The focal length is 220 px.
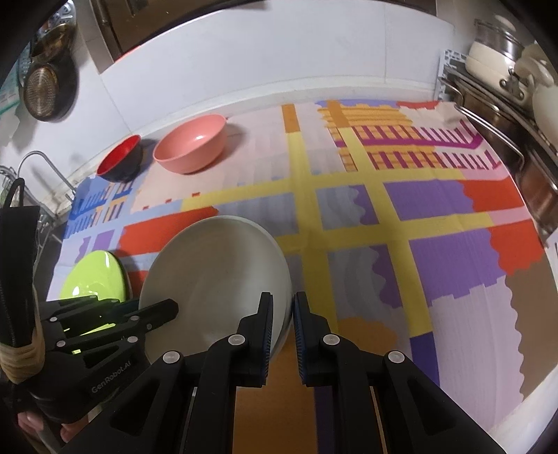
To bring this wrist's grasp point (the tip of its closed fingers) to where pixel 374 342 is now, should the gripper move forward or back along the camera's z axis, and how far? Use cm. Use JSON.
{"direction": "forward", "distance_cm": 2.2}

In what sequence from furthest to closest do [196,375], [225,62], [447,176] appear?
[225,62] > [447,176] > [196,375]

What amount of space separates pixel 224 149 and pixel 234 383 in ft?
1.106

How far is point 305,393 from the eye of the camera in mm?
138

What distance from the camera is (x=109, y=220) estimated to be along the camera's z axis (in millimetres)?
298

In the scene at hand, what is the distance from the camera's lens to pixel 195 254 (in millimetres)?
172

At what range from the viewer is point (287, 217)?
231mm

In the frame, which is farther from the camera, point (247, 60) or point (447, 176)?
point (247, 60)

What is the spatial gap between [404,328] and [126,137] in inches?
24.34

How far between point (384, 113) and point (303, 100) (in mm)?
157

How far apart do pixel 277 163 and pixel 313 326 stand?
241mm

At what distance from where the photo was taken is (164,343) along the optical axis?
131 millimetres

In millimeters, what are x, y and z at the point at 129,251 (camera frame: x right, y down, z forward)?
(-215, 15, 248)

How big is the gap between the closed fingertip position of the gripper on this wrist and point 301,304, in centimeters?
2.4

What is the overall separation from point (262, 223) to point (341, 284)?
106mm

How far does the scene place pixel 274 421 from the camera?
12.7cm

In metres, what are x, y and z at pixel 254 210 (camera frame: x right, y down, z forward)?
(-0.032, -0.035, 0.244)

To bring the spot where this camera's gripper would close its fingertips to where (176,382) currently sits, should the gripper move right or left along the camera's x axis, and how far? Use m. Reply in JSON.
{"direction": "left", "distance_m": 0.036}

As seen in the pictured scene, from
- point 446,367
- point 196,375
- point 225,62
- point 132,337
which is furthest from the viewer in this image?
point 225,62

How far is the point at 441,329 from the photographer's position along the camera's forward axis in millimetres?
141

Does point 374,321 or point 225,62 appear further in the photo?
point 225,62

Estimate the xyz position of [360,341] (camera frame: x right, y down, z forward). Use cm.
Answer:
(6.4, 8.2, 15.4)

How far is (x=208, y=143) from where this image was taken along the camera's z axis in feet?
0.837

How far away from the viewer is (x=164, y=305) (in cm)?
14.6

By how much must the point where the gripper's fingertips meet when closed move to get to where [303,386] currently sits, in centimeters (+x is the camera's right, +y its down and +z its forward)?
(1.5, 7.9, 1.2)

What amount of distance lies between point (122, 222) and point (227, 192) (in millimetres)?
198

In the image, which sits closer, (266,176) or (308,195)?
(308,195)
